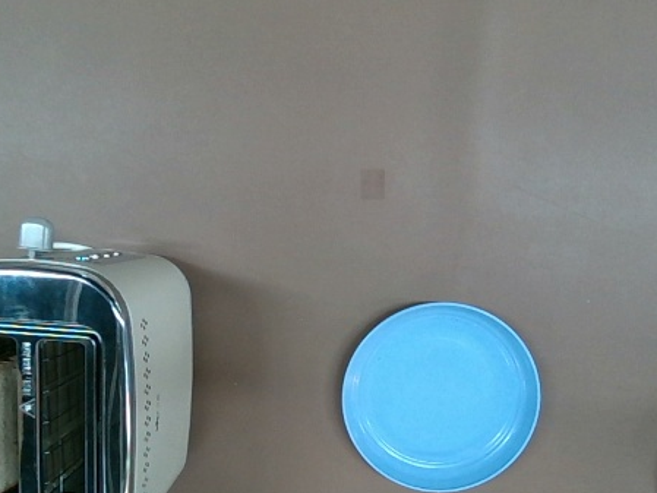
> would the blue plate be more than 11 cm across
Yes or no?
Yes.
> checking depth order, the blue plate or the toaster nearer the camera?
toaster
